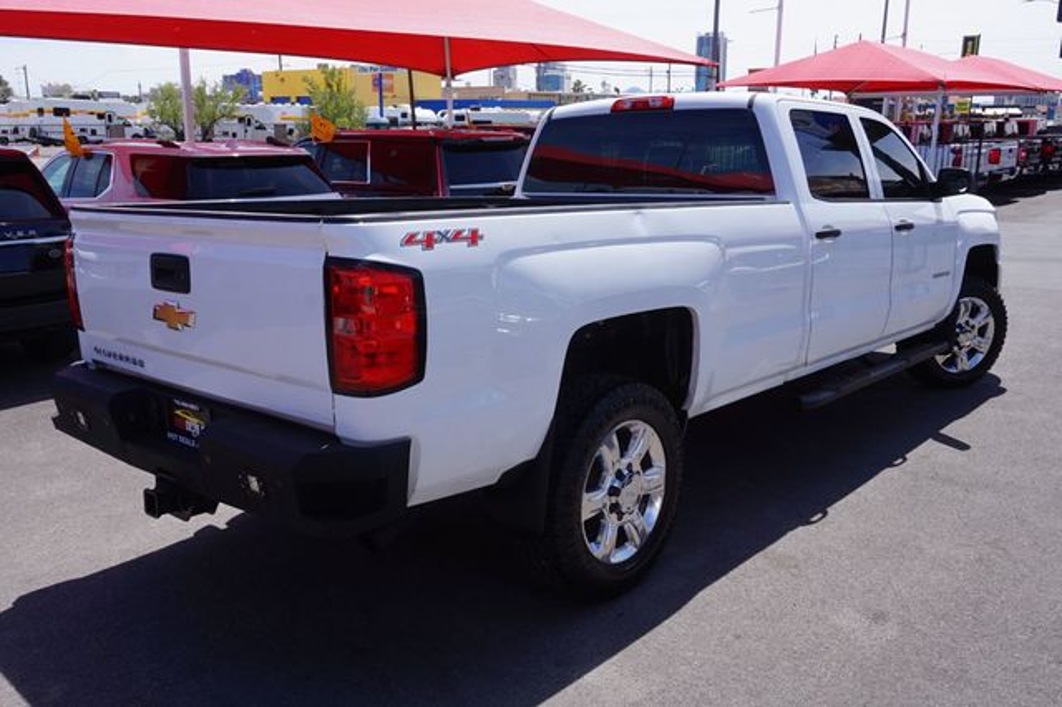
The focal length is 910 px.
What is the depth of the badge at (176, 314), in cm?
302.7
